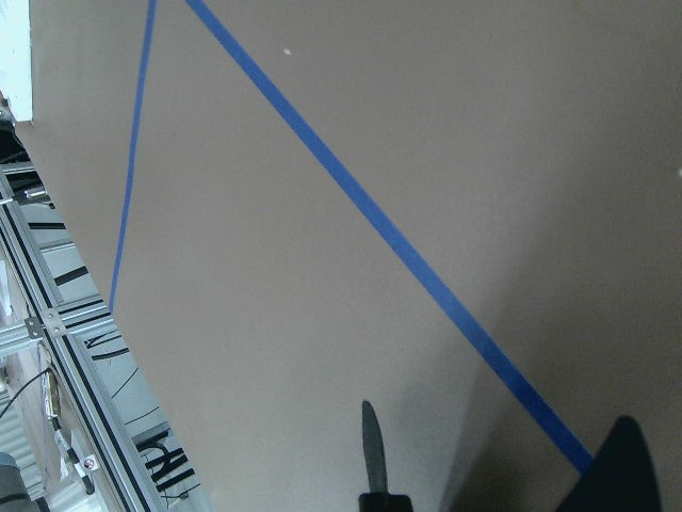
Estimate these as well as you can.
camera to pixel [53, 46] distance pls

50.3 centimetres

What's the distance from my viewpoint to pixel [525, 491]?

21.4 centimetres

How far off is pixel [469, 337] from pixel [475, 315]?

1.2 centimetres

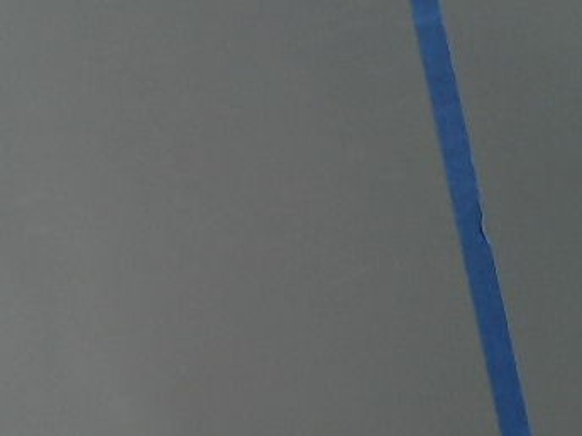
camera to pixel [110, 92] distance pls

28.8 centimetres

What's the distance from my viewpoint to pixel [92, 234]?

28.3 centimetres

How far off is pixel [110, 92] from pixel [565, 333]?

18.6 centimetres

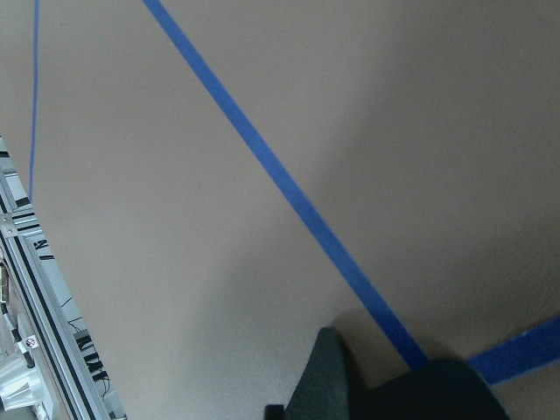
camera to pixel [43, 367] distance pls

104.4 centimetres

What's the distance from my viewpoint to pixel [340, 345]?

17.9 centimetres

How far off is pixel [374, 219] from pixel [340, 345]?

6.4 centimetres

